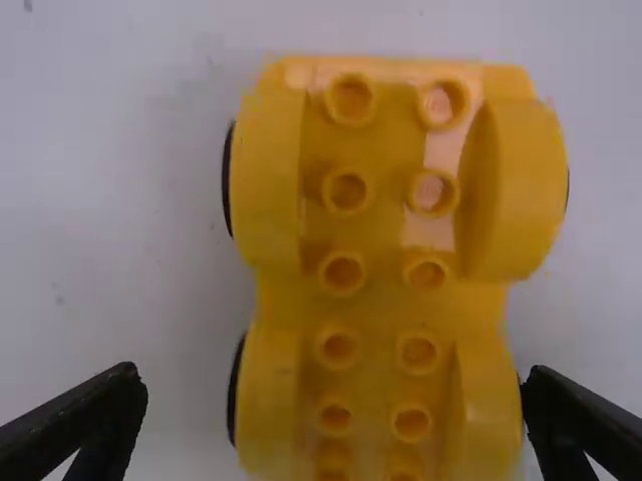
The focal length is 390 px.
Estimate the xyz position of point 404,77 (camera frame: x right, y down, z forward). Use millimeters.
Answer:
(14, -30, 71)

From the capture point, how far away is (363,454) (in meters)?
0.082

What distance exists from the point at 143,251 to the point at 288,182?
0.185 feet

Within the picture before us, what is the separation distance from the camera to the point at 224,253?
0.101 meters

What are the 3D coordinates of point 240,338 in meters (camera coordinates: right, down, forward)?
(-0.024, 0.026, 0.106)

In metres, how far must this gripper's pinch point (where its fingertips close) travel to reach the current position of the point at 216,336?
0.035

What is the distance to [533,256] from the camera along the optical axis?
6.8cm

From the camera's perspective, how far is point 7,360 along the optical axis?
0.110m

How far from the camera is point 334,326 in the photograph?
0.080 metres

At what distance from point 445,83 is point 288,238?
0.130ft

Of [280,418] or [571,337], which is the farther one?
[571,337]

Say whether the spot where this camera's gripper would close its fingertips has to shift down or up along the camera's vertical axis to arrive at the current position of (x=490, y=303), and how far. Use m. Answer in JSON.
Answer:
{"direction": "up", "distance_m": 0.023}

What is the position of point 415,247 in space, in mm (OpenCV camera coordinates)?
(17, 1, 77)

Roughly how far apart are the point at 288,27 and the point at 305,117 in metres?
0.032

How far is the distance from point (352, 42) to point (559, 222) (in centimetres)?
5.9

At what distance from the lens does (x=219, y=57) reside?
90 millimetres

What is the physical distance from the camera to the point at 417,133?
7.2 cm

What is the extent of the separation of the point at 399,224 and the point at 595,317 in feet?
0.220

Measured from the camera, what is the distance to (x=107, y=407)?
8.0 cm

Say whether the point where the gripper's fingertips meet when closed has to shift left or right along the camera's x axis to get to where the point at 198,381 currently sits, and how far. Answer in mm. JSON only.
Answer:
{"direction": "left", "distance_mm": 38}

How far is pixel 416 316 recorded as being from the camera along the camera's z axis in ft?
0.260

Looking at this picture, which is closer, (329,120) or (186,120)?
(329,120)

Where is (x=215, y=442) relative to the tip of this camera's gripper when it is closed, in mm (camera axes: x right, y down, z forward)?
(-34, 24, 20)

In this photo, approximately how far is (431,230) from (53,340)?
0.106 m
